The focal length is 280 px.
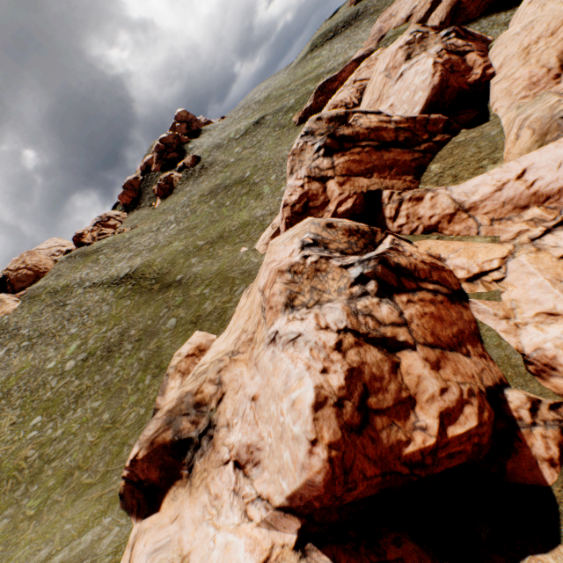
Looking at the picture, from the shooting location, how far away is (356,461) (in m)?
8.71

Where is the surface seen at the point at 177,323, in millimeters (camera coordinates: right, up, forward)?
(-10056, -4031, 27156)

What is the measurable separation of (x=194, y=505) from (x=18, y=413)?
26.5 m

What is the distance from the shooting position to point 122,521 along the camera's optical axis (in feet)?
50.2

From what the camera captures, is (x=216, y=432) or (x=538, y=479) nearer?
(x=538, y=479)

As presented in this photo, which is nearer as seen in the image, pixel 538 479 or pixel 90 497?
pixel 538 479

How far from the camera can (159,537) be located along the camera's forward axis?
12594mm

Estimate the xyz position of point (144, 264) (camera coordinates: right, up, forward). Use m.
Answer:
(-17.96, 2.25, 36.97)

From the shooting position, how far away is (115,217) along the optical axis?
6294 centimetres

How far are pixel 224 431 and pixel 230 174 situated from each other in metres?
43.2

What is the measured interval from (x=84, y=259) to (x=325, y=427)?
55.1 metres

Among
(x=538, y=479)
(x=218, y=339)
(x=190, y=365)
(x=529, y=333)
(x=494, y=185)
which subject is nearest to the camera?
(x=538, y=479)

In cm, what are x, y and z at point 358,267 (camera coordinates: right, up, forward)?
(361, 64, 1322)

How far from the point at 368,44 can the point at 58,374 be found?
222 ft

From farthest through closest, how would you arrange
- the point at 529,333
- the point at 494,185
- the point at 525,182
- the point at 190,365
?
the point at 190,365 → the point at 494,185 → the point at 525,182 → the point at 529,333

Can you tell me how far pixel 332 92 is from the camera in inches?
1836

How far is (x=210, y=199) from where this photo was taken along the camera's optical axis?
4619cm

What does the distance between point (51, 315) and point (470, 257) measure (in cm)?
4977

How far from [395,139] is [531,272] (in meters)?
15.7

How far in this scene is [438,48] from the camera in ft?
86.6

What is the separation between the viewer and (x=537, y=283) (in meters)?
12.6

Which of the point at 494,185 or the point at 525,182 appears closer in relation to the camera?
the point at 525,182

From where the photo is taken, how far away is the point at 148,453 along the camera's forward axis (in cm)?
1532
